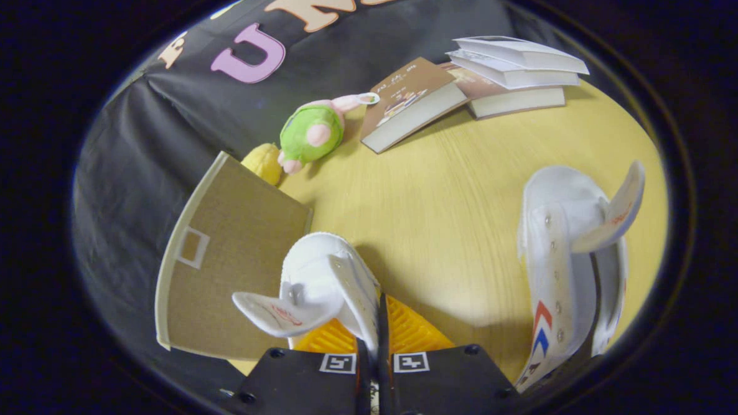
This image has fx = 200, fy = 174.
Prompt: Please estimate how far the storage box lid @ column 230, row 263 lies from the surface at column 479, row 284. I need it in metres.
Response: 0.243 m

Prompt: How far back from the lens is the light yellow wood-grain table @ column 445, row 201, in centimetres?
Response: 20.5 cm

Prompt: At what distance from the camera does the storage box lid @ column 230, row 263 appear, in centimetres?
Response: 17.4 cm

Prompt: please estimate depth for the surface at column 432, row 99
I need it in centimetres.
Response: 22.3 cm

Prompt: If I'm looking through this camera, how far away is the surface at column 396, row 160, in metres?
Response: 0.285 m

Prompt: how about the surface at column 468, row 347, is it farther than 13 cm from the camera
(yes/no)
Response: no

